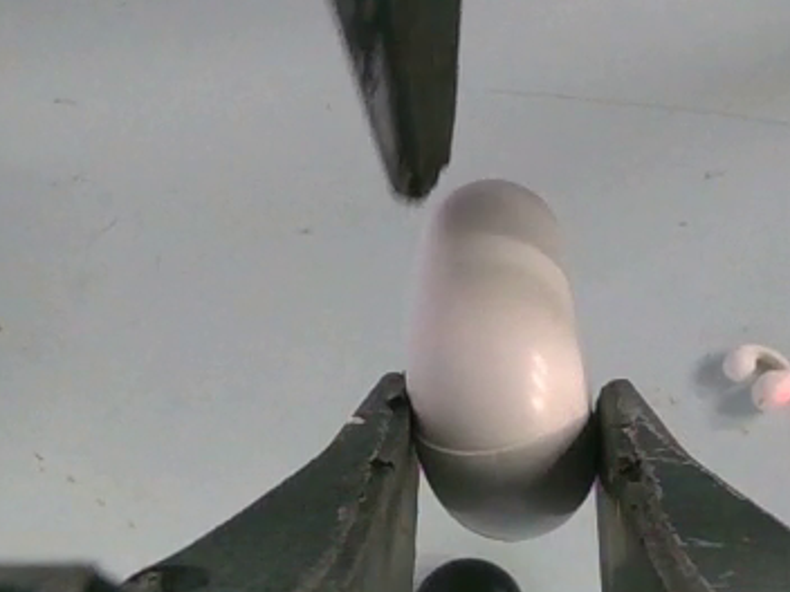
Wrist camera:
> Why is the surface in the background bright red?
The surface isn't bright red; it is a pale bluish grey.
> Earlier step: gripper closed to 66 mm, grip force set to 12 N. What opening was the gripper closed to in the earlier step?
66 mm
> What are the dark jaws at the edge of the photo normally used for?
Gripping and holding objects
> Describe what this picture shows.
Dark gripper fingers hold a smooth, rounded white object above a pale, slightly marked surface, with a small curved white item lying off to the right.
> Roughly how long would you say the white oval charging case seen at (494, 330) is?
approximately 53 mm
> will need to grip the white oval charging case seen at (494, 330), how wide is it
approximately 23 mm
> Compute the depth of the white oval charging case seen at (494, 330) in camera coordinates.
approximately 126 mm
